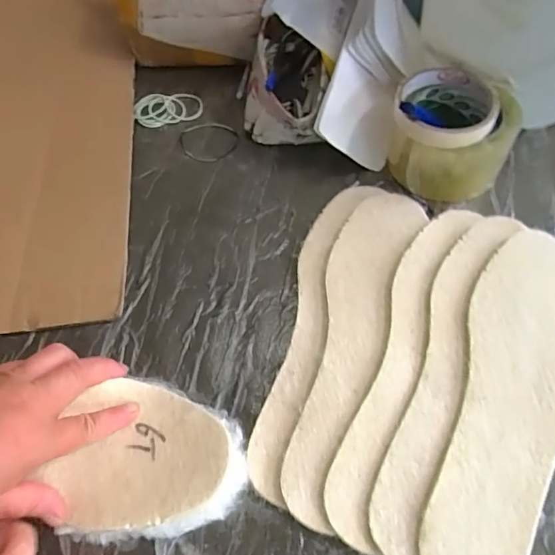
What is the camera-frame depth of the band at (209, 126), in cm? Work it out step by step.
Opposite edges: (178, 139), (238, 139)
True size parallel to the image plane: about 6.5 cm
Size in the image = 238 - 178 = 60 px
Focal length: about 470 px
Distance from the camera = focal length * true size / size in the image = 470 * 6.5 / 60 = 50.9 cm
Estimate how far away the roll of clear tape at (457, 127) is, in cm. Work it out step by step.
Opposite edges: (454, 67), (454, 203)
True size parallel to the image plane: about 12.5 cm
Size in the image = 203 - 67 = 136 px
Distance from the camera = focal length * true size / size in the image = 470 * 12.5 / 136 = 43.2 cm
